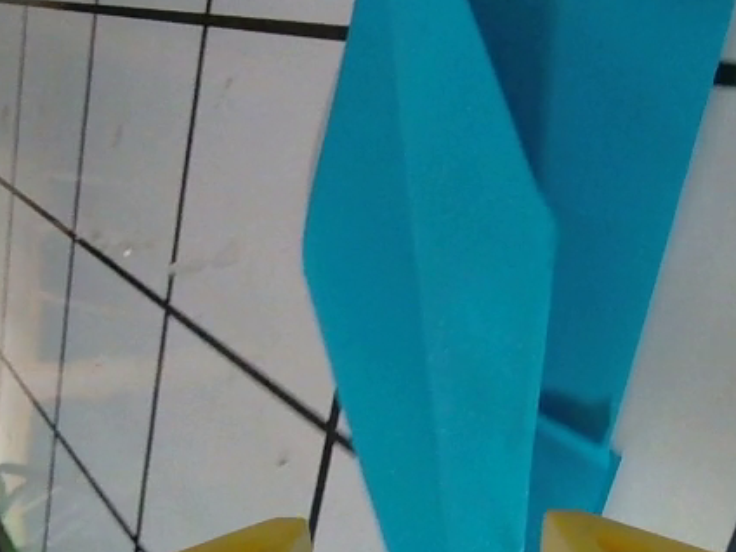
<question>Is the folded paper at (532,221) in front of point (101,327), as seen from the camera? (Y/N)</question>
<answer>Y</answer>
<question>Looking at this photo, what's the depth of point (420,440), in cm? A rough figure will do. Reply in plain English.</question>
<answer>Relative to the camera, point (420,440) sits at a depth of 15 centimeters.</answer>
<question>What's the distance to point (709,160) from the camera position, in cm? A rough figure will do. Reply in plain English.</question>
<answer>Point (709,160) appears at a camera distance of 11 centimeters.</answer>
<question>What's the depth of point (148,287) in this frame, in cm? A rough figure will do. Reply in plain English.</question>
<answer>In camera coordinates, point (148,287) has a depth of 26 centimeters.</answer>
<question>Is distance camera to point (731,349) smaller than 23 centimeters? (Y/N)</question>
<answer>Y</answer>
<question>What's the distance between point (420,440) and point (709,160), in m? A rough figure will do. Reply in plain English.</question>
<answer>The straight-line distance between point (420,440) and point (709,160) is 0.08 meters.</answer>
